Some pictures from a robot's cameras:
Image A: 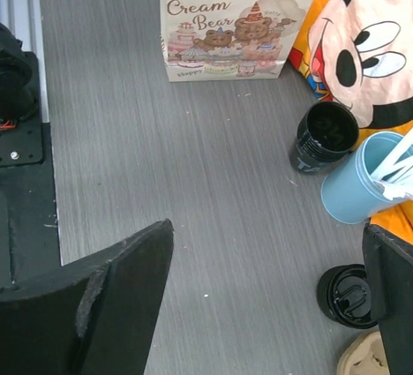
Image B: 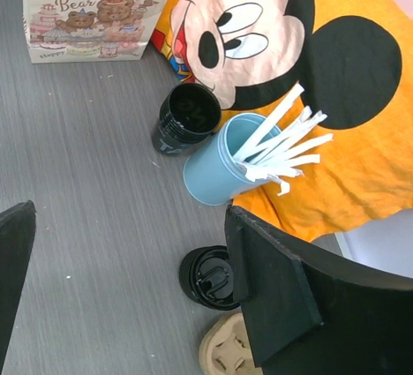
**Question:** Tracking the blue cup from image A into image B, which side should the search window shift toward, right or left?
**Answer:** left

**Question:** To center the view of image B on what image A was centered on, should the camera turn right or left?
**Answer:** left

